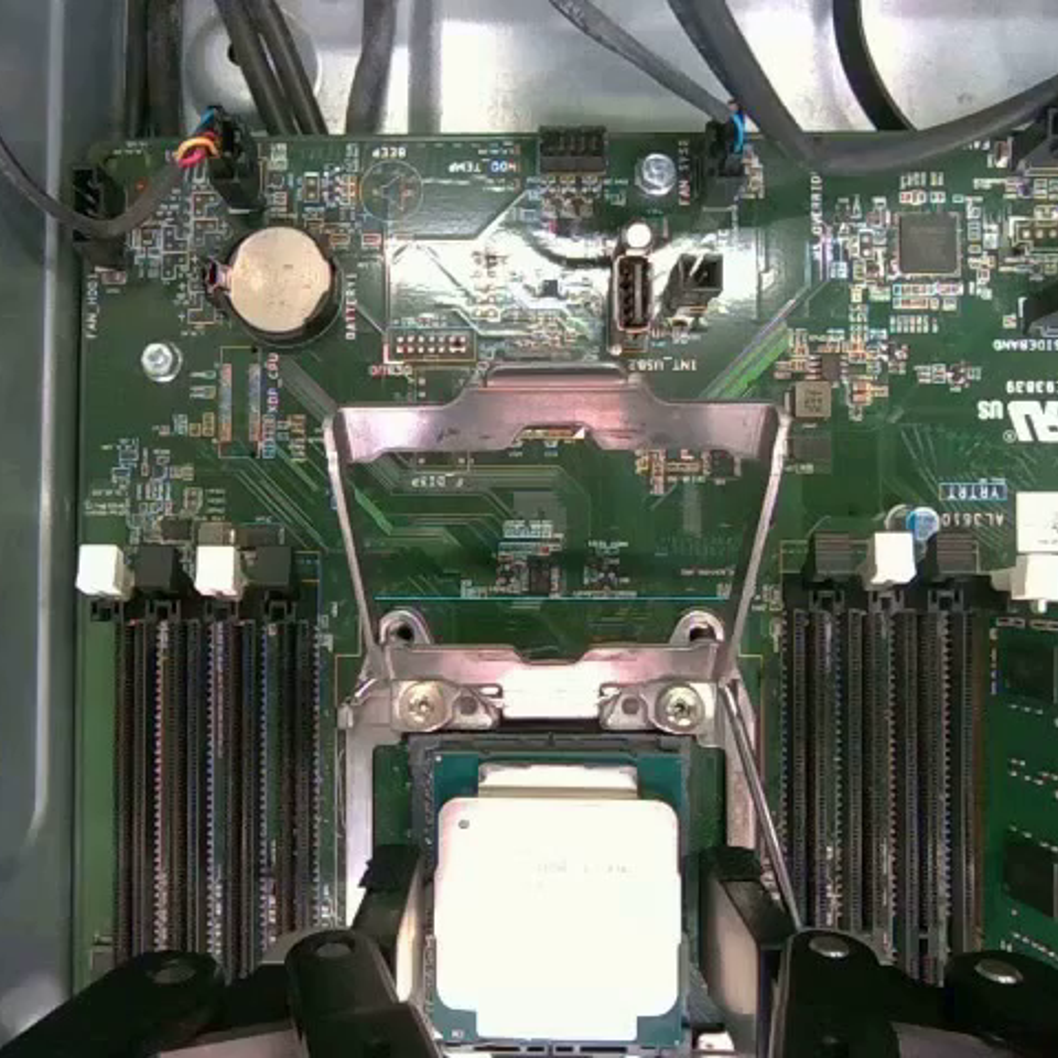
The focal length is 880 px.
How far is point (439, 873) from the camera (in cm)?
15.5
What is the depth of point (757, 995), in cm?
11.2
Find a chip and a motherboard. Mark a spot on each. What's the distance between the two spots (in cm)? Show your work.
Chip: at (926, 236), depth ~ 16.5 cm
Motherboard: at (977, 336), depth ~ 16.4 cm
Gap across the image ~ 2.1 cm
Depth gap = 16.5 - 16.4 = 0.1 cm
Total distance = sqrt(gap across the image**2 + depth gap**2) = sqrt(2.1**2 + 0.1**2) = 2.1 cm
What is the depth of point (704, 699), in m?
0.161
